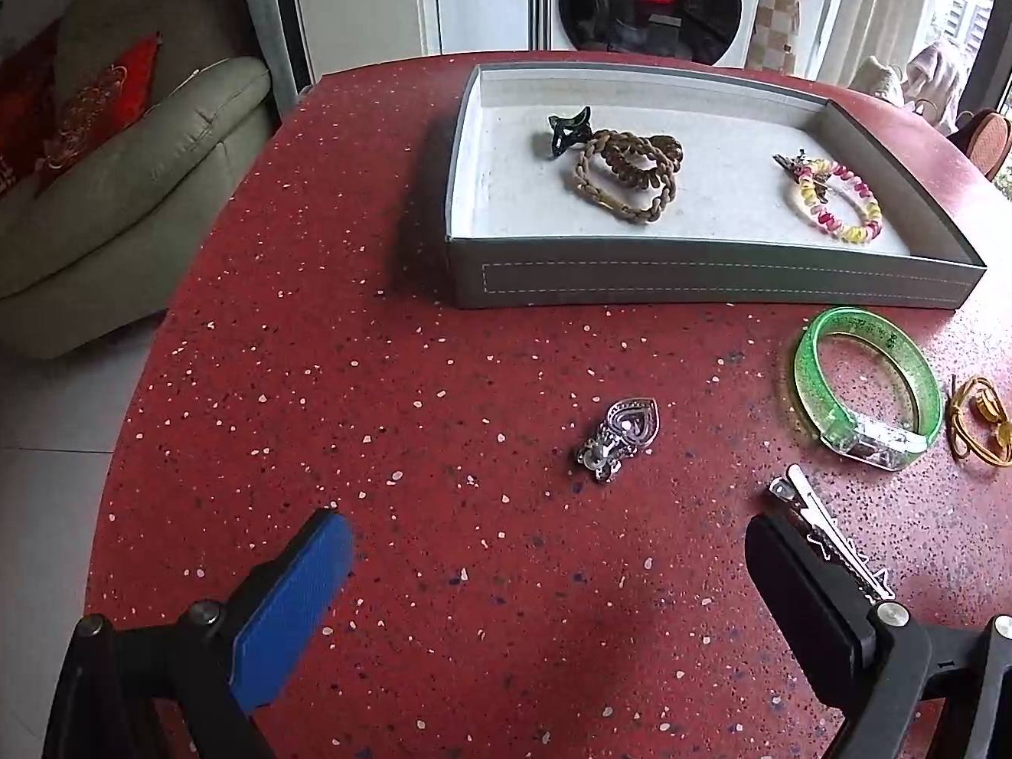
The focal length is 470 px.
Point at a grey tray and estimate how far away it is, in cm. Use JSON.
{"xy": [719, 282], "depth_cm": 18.4}
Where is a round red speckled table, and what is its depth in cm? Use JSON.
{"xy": [467, 619], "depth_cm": 12.5}
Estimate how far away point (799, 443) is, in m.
0.158
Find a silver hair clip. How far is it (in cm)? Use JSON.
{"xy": [827, 528], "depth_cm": 13.1}
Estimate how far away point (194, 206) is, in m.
0.641
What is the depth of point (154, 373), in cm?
17.3
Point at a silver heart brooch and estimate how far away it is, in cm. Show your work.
Pixel: (620, 440)
Endpoints: (603, 419), (638, 453)
Span in pixels = √((638 - 603)² + (453 - 419)²) = 49 px
Actual span ≈ 1.6 cm
Depth = focal length · actual span / span in pixels = 470 · 1.6 / 49 = 15.3 cm
